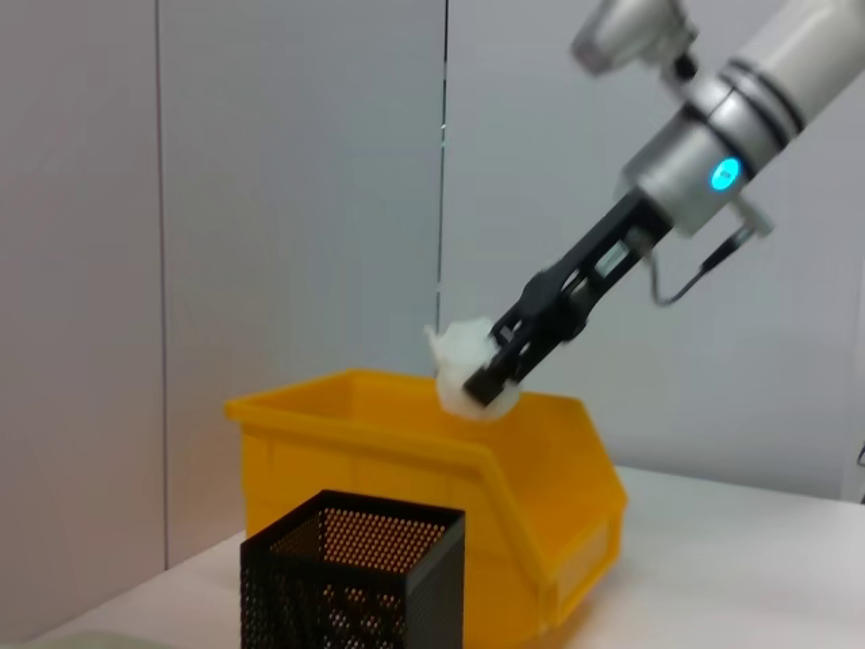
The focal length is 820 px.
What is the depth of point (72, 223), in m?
0.466
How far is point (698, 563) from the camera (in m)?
0.592
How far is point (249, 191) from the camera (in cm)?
60.1
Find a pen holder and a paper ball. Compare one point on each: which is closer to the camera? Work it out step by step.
Pen holder: pixel (353, 575), depth ≈ 31.0 cm
Paper ball: pixel (460, 357), depth ≈ 48.9 cm
Comparison: 31.0 < 48.9
Answer: pen holder
